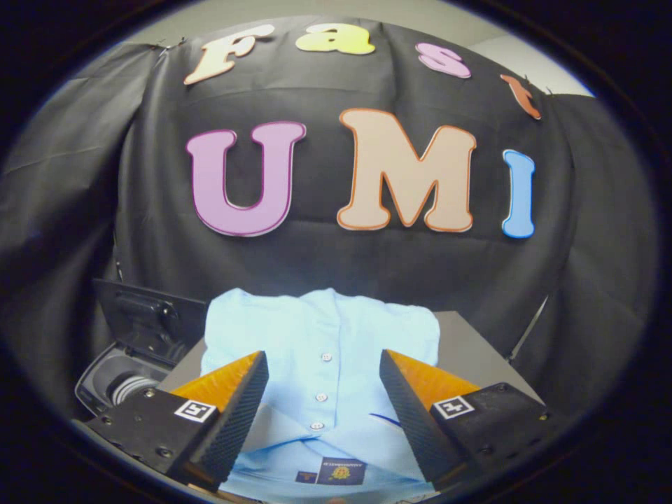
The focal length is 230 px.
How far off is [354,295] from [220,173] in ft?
1.394

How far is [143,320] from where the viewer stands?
0.942 feet

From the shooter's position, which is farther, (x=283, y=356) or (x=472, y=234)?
(x=472, y=234)

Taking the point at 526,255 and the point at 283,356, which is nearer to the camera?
the point at 283,356

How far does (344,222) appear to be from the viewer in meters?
0.445

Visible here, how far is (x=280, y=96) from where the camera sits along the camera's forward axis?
1.268 feet

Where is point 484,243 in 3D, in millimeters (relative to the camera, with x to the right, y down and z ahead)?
(355, -28, 466)

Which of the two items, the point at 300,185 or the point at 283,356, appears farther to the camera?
the point at 300,185

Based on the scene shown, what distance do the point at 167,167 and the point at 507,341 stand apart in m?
1.131

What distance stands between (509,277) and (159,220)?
0.913 meters

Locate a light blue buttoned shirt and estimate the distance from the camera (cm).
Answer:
(323, 344), 18.3 cm

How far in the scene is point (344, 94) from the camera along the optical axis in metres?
0.388

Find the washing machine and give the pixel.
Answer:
[117,381]

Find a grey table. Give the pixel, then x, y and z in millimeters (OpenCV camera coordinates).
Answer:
(477, 350), at (156, 120, 193)

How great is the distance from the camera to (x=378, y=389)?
0.133 m

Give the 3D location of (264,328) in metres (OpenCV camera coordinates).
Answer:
(-0.068, 0.083, 0.200)

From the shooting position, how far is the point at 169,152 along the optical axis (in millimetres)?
401

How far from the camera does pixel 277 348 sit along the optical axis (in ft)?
0.571

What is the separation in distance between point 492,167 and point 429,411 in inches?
23.04

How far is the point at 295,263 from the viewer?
1.555 feet
